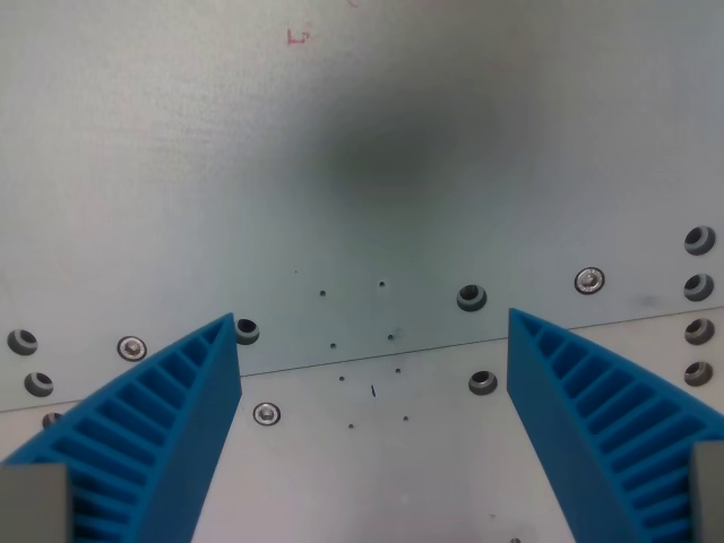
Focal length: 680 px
Question: Between the screw at (266,413) and the grey metal tabletop at (362,170), what's closest to the camera?
a) the screw
b) the grey metal tabletop
Answer: b) the grey metal tabletop

Question: depth from camera for the surface at (401,156)
a) 38.7 cm
b) 55.7 cm
Answer: a) 38.7 cm

Question: does the surface at (432,127) exceed 70 cm in distance from the camera
a) No
b) Yes
Answer: a) No

Question: How much distance separates the camera from the surface at (541,140)?
a) 84.1 cm
b) 38.4 cm
c) 17.5 cm
Answer: b) 38.4 cm

Question: i need the depth for the surface at (258,506)
a) 23.8 cm
b) 98.1 cm
c) 48.4 cm
Answer: c) 48.4 cm

